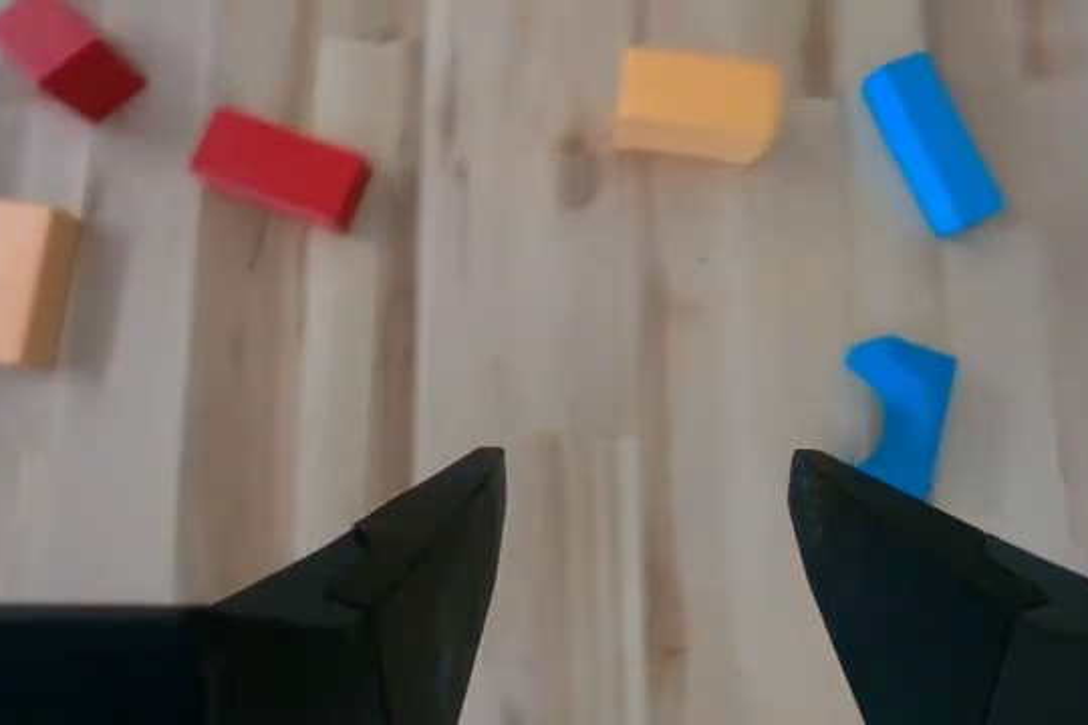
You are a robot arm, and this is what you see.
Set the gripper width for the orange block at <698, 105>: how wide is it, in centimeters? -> 4.0 centimeters
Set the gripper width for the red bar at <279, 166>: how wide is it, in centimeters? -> 3.2 centimeters
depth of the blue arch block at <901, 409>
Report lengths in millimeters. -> 250 millimeters
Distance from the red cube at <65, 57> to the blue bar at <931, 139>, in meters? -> 0.331 meters
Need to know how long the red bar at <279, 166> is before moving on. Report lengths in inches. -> 2.5 inches
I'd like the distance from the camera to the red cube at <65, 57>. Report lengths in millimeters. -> 233 millimeters
